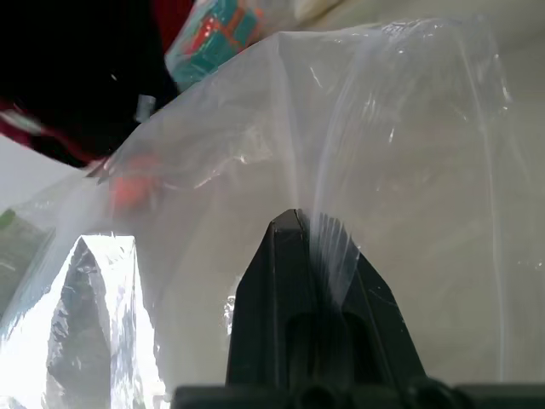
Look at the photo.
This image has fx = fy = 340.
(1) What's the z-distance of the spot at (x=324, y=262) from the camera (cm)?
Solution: 7.2 centimeters from the camera.
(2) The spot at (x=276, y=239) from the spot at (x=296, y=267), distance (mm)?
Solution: My estimate is 10 millimeters.
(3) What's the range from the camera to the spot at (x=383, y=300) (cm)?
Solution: Roughly 6.6 centimeters.
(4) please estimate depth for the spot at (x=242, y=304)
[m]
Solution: Estimated at 0.063 meters.
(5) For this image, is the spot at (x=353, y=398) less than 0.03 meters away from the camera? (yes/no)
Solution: No
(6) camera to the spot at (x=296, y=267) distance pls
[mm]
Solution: The spot at (x=296, y=267) sits about 68 millimeters away.
